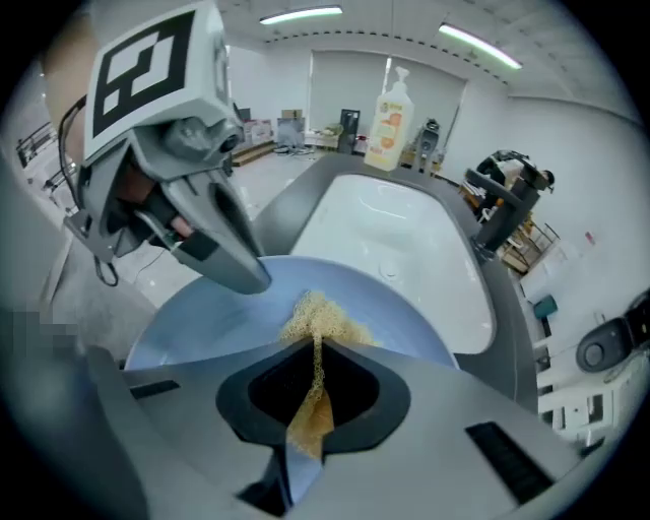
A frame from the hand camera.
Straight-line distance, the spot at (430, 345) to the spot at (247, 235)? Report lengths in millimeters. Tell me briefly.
The Euclidean distance from the spot at (430, 345) to the spot at (247, 235) measures 186 millimeters.
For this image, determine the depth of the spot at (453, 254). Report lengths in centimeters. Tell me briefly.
The distance from the camera to the spot at (453, 254) is 25.6 centimeters.
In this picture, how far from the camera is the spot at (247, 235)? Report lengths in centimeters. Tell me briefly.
Seen from the camera, the spot at (247, 235) lies at a depth of 12.9 centimeters.
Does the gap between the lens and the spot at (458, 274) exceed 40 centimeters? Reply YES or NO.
NO.
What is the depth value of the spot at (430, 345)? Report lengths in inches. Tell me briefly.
The camera is separated from the spot at (430, 345) by 4.1 inches.
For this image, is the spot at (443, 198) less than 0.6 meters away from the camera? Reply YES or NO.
YES.
